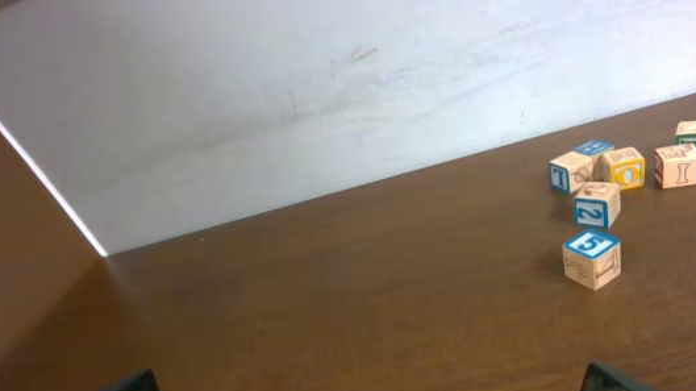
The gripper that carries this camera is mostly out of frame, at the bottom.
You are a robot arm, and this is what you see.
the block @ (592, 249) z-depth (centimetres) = 32
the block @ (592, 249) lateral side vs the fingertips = right
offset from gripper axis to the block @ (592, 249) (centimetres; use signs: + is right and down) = (16, 8)
